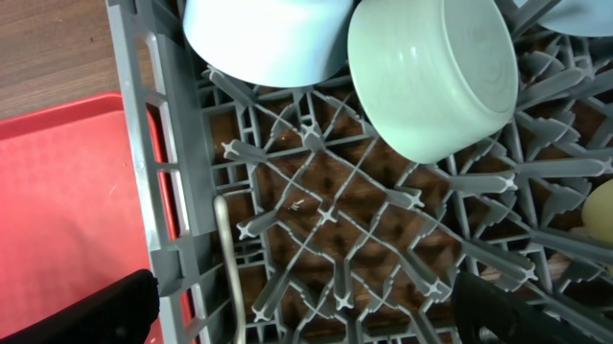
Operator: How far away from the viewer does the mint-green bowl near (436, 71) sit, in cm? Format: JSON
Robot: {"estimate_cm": 15.5}
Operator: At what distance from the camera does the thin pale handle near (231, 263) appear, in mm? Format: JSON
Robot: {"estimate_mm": 255}
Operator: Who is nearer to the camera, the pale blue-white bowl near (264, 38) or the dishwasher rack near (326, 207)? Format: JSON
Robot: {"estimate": "pale blue-white bowl"}
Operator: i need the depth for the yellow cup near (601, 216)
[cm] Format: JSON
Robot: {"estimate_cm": 21.1}
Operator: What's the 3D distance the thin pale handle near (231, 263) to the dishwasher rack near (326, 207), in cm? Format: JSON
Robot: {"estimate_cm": 9.3}
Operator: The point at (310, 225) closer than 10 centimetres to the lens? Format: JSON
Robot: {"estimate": false}
